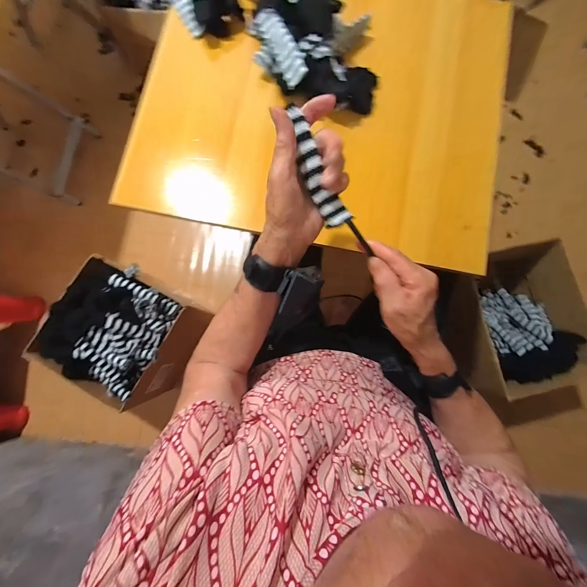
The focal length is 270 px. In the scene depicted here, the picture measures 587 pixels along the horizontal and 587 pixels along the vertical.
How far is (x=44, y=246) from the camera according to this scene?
1001 mm

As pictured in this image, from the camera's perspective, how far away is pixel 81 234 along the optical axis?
3.495ft

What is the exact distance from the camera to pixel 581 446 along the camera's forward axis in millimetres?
925

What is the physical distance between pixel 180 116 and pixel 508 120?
1.202 meters

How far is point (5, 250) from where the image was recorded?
93.9 centimetres

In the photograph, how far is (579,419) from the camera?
3.035ft

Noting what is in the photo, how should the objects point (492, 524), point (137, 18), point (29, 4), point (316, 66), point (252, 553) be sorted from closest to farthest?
point (252, 553) < point (492, 524) < point (316, 66) < point (137, 18) < point (29, 4)

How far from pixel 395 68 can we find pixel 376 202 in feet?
0.822

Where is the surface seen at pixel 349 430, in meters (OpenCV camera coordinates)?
(0.060, 0.147, 0.289)

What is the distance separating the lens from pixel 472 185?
42.3 cm

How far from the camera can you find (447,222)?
0.433 metres

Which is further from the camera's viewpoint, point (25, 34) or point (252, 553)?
point (25, 34)

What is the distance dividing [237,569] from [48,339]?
0.652 meters

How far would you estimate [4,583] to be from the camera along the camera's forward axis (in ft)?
1.328

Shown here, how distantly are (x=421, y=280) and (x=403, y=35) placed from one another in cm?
49.0

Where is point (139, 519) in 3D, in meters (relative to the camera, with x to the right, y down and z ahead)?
(-0.104, 0.153, 0.184)

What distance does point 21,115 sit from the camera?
0.957 m

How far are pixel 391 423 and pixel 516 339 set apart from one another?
62.3 centimetres

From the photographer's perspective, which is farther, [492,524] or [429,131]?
[429,131]

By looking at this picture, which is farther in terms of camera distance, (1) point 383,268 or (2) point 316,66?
(2) point 316,66

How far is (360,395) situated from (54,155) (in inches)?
53.70

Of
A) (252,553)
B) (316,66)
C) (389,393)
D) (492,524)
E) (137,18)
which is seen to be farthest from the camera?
(137,18)

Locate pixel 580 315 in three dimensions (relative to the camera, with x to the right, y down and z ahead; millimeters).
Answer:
(701, 53, 660)
